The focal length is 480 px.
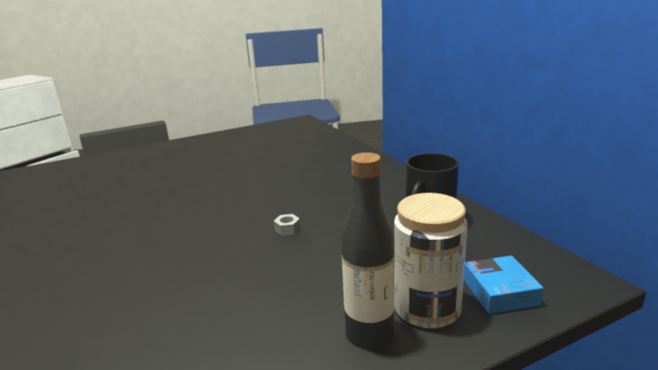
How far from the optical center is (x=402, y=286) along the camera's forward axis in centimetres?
58.4

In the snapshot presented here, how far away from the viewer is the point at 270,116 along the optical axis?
2.472 m

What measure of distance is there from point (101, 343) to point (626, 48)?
0.975 m

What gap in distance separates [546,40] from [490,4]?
0.606 ft

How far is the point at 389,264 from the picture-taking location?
527mm

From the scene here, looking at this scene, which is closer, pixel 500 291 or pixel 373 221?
pixel 373 221

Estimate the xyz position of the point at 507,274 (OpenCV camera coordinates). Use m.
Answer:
(0.239, 0.119, 0.637)

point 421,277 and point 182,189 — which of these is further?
point 182,189

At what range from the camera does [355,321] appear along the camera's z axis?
55.5 centimetres

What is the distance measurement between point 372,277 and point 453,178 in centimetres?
30.9

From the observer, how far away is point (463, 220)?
21.54 inches

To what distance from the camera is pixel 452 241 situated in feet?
1.767

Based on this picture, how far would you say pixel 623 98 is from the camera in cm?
89.0

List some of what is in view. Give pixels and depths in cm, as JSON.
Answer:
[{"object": "jar", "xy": [429, 259], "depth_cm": 54.4}, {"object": "bottle", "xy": [368, 260], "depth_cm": 51.3}, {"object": "nut", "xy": [287, 225], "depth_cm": 81.5}, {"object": "box", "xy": [502, 284], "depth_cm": 61.7}]

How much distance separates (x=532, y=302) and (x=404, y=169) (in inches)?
19.70

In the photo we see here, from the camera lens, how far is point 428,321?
22.85 inches

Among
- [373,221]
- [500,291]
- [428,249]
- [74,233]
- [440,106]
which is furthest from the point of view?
[440,106]

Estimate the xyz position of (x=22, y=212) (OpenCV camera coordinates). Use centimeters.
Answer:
(-62.1, 5.6, 96.7)
